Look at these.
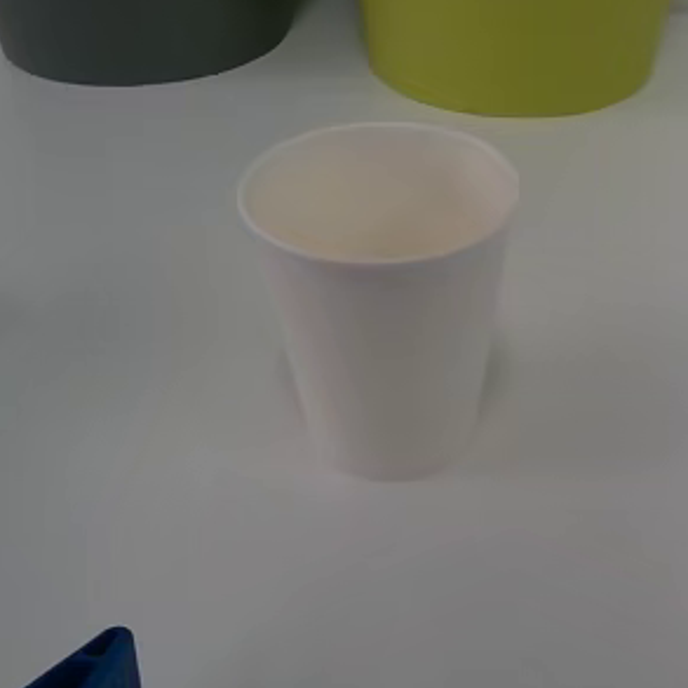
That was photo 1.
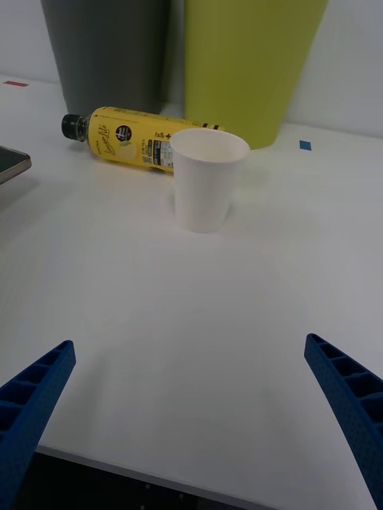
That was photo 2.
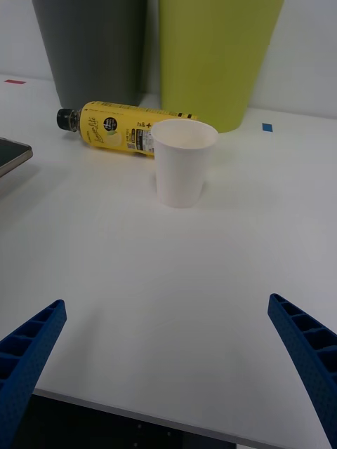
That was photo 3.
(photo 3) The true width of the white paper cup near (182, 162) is 0.06 meters.
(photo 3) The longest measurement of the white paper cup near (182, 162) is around 0.10 meters.
